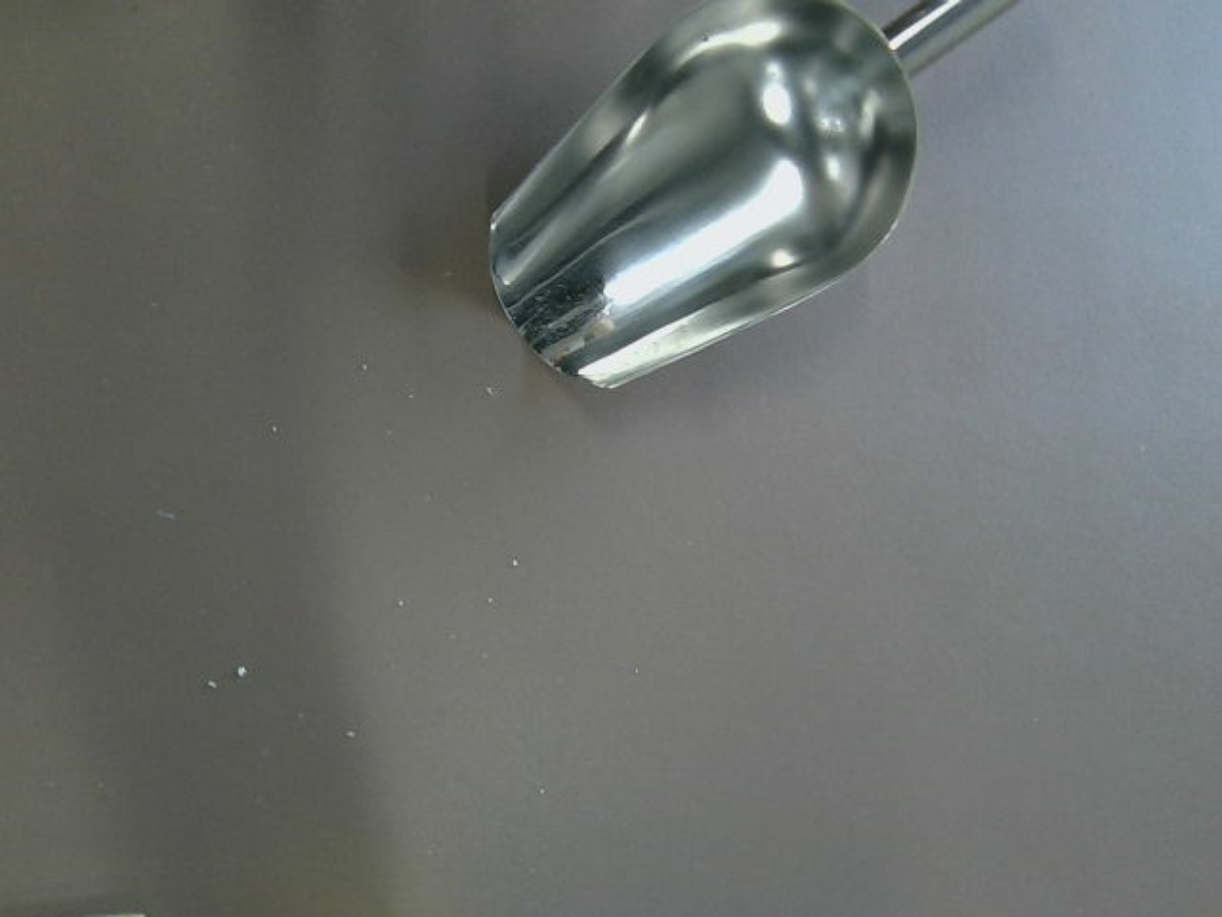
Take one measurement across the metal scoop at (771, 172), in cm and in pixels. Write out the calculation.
Actual span ≈ 9.9 cm
Edge pixels: (653, 46), (856, 264)
Span in the image = √((856 − 653)² + (264 − 46)²) = 298 px
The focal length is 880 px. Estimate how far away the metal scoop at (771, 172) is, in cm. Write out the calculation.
Distance = focal length × actual span ÷ span in the image = 880 × 9.9 ÷ 298 = 29.2 cm
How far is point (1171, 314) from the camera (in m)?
0.35
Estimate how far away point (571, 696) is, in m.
0.33
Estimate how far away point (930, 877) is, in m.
0.35
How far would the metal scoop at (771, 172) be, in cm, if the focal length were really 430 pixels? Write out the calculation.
Distance = focal length × actual span ÷ span in the image = 430 × 9.9 ÷ 298 = 14.3 cm
